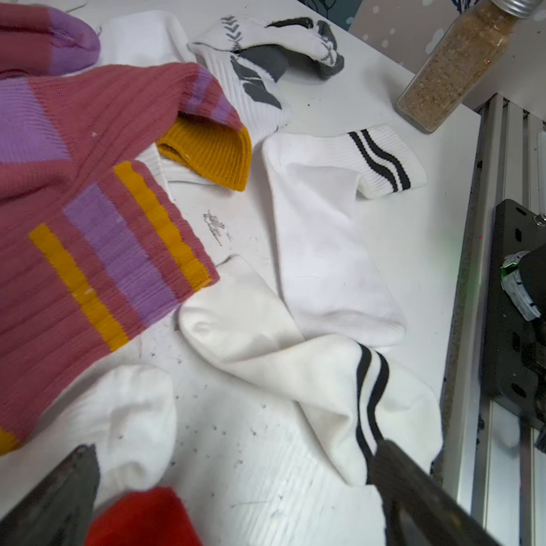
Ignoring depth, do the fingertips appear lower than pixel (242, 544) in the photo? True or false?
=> False.
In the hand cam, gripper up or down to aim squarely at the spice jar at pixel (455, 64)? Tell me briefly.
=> Looks like up.
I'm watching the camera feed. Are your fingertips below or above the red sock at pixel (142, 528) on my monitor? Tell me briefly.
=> The fingertips appear above the red sock at pixel (142, 528) in the camera image.
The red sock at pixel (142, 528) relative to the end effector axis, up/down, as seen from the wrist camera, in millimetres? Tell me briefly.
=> Jog 55mm down.
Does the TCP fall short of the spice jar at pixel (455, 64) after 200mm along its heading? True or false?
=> true
